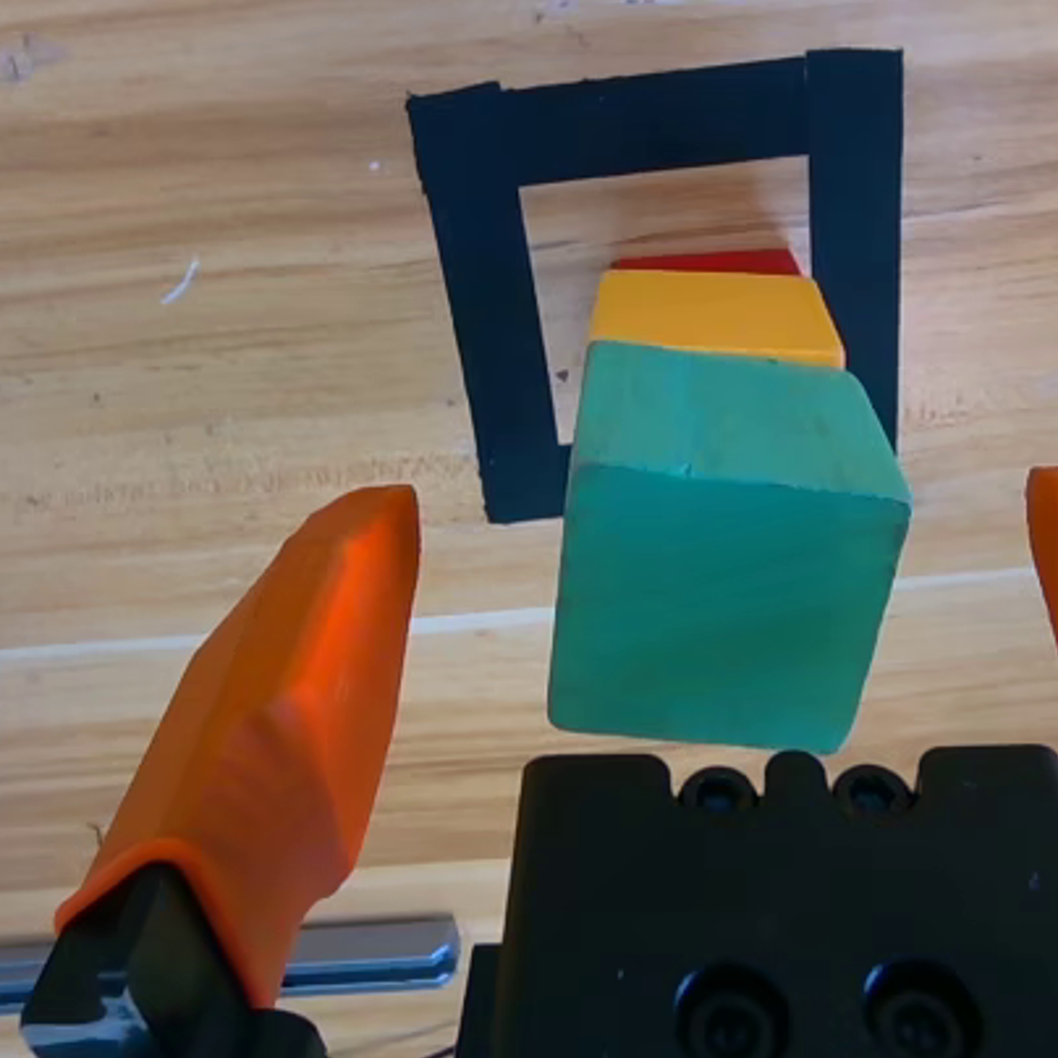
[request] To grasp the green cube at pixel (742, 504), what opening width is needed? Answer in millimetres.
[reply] 38 millimetres
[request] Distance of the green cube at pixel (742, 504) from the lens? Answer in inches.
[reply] The camera is 4.6 inches from the green cube at pixel (742, 504).
